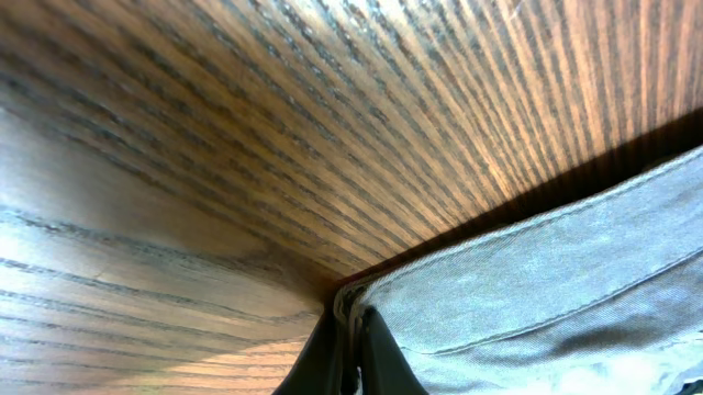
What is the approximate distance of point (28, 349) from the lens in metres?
0.069

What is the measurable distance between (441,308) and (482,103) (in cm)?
7.2

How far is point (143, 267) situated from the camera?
0.064 m

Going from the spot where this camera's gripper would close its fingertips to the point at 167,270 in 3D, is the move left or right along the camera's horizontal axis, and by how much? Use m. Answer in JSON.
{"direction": "left", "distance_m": 0.033}

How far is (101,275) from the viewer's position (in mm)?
62

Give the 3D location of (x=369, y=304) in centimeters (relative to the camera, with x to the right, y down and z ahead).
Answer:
(0.4, 2.8, 9.3)

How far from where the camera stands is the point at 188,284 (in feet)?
0.232

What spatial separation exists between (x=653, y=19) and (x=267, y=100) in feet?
0.211

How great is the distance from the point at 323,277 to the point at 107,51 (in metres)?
0.060

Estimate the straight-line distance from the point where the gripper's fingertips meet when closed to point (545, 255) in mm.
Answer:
65

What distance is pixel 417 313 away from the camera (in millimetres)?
108

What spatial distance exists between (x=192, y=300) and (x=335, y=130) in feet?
0.158

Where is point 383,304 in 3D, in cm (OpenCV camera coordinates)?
(0.8, 2.9, 9.7)

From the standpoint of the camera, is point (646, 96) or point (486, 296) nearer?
point (646, 96)

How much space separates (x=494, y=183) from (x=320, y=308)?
5.3 centimetres

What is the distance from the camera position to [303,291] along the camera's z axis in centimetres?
8.5

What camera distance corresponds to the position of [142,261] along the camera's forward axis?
0.063 metres

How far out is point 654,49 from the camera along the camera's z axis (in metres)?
0.065

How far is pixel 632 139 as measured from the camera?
0.084 m

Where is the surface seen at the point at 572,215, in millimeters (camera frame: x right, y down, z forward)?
(61, 5, 98)

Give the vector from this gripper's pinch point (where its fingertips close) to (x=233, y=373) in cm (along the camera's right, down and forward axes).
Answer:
(-3.4, 1.8, 0.9)

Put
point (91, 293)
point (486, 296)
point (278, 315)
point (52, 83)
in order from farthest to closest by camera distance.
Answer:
point (486, 296) → point (278, 315) → point (91, 293) → point (52, 83)

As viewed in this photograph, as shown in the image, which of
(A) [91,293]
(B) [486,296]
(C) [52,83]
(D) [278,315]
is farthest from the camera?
(B) [486,296]

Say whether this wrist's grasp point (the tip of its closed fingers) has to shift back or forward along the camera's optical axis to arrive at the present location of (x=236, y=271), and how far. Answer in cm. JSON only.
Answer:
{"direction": "back", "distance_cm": 2.3}

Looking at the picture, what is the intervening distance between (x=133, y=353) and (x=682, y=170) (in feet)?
0.478

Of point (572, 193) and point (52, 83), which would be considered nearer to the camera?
point (52, 83)

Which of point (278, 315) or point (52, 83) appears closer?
point (52, 83)
